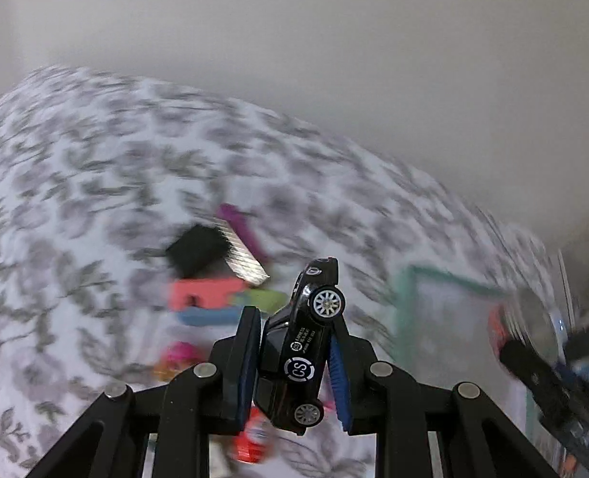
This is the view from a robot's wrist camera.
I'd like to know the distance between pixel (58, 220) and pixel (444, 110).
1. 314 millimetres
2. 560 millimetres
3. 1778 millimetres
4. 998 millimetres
2
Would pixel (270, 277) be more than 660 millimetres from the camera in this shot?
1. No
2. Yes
1
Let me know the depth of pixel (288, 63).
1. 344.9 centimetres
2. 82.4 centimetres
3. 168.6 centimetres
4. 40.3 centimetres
4
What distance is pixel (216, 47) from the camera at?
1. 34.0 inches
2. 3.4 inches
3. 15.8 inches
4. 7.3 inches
3
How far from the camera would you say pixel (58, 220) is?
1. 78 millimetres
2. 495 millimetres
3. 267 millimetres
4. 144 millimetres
3
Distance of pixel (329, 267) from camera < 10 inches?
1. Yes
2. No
1
